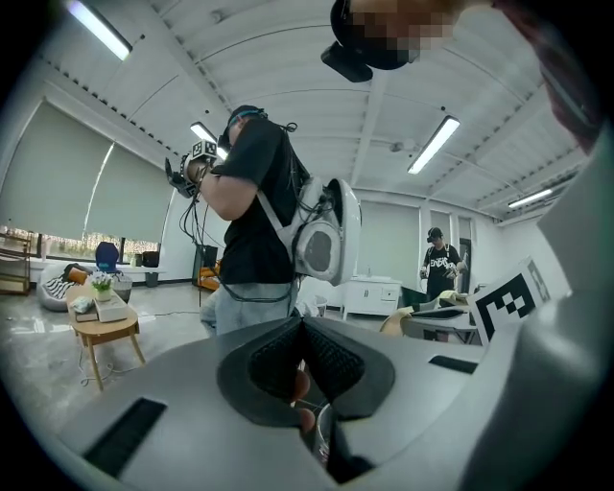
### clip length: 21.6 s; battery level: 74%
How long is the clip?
21.6 s

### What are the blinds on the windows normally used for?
They are used to block or control the light coming in and to give privacy.

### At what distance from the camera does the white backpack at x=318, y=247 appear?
Around 0.43 m.

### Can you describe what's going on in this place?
This is a bright indoor room with a white ceiling, long strip lights and large window blinds. A person in a black T-shirt stands close by wearing a white pack with cables and a device on the hand, while another person in dark clothes stands farther back. Dark gripper jaws are in the foreground, and there is some furniture around the room.

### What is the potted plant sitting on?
The potted plant is on the round wooden table at the left.

